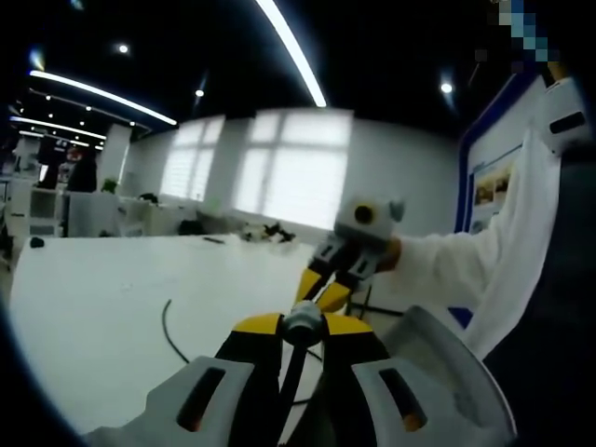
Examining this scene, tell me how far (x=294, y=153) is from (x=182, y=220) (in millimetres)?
1784

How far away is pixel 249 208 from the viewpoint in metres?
2.875

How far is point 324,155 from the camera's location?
8.463ft

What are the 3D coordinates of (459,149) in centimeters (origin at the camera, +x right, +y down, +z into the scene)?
(228.2, -108.3, 199.8)

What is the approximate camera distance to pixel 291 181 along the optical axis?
2.705 m

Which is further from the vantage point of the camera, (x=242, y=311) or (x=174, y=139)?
(x=174, y=139)

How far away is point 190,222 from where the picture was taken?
5.193 ft

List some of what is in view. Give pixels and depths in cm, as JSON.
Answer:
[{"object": "gland", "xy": [303, 322], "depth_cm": 9.4}]

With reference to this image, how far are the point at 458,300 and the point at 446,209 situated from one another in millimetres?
2512

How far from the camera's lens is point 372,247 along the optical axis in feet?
0.806

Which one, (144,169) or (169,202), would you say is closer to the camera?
(169,202)

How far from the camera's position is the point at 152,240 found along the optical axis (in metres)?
0.935

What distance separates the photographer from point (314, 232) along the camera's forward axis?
2.601 meters

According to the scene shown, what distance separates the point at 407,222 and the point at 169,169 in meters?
4.514

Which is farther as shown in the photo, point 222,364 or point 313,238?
point 313,238

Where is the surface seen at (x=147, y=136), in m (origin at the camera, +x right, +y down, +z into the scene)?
(-4.319, -2.484, 3.871)

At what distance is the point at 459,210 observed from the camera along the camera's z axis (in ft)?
6.435

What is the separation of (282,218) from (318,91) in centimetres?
177.1
